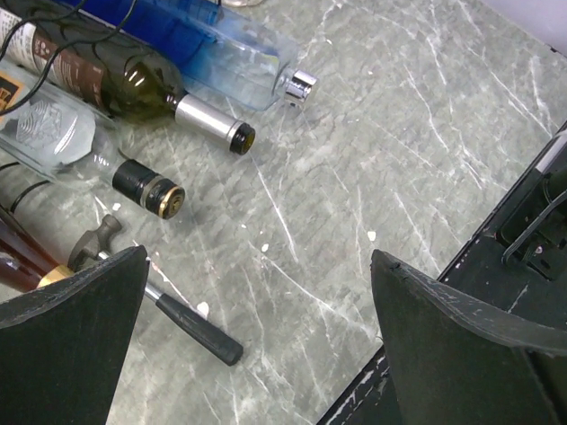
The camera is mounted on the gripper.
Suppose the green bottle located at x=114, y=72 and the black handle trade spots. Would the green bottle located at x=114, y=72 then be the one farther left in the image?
no
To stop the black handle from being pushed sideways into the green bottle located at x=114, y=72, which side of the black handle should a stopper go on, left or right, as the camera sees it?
left
